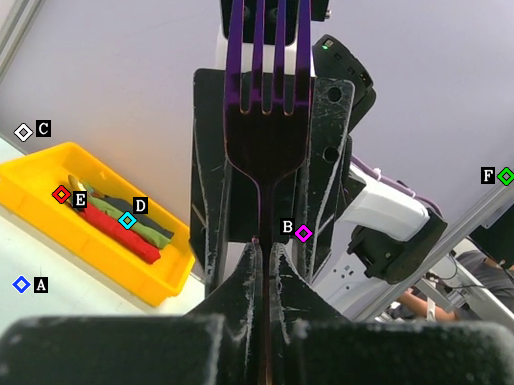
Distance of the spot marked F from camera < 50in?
Yes
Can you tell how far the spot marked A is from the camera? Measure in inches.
21.8
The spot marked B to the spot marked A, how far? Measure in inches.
21.4
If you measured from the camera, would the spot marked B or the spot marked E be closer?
spot marked B
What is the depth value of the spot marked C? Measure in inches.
34.3
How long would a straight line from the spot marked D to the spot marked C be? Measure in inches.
13.0
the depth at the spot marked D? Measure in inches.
32.0
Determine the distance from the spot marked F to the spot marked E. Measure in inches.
38.8
